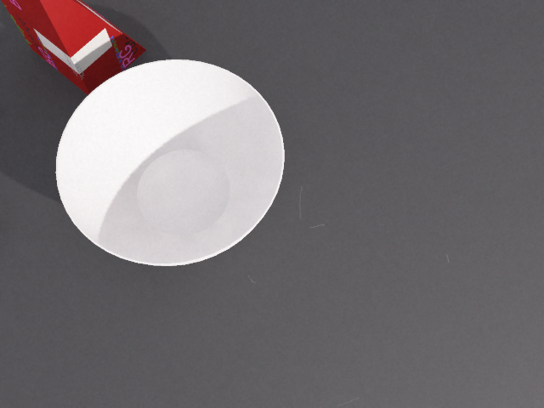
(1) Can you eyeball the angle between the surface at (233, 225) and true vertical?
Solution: 37 deg
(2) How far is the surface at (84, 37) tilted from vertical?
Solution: 0 deg
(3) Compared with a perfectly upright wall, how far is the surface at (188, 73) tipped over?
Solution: 21 deg
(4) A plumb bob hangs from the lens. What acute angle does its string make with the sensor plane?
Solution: 69 deg
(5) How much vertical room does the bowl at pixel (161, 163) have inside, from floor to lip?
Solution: 2.5 in
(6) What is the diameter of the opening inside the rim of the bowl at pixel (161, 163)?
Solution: 5.8 in
